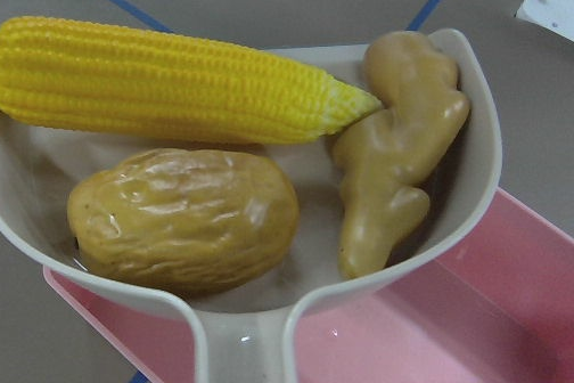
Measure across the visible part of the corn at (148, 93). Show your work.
Physical size ≈ 4.2 cm
Endpoints: (144, 135), (156, 32)
Size in pixels = √((156 − 144)² + (135 − 32)²) = 104 px
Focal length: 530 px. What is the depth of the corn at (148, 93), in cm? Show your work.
Depth = focal length × physical size ÷ size in pixels = 530 × 4.2 ÷ 104 = 21.4 cm
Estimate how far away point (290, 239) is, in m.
0.222
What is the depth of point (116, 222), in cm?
20.4
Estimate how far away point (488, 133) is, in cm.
21.1
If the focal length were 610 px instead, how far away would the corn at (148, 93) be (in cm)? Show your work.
Depth = focal length × physical size ÷ size in pixels = 610 × 4.2 ÷ 104 = 24.6 cm
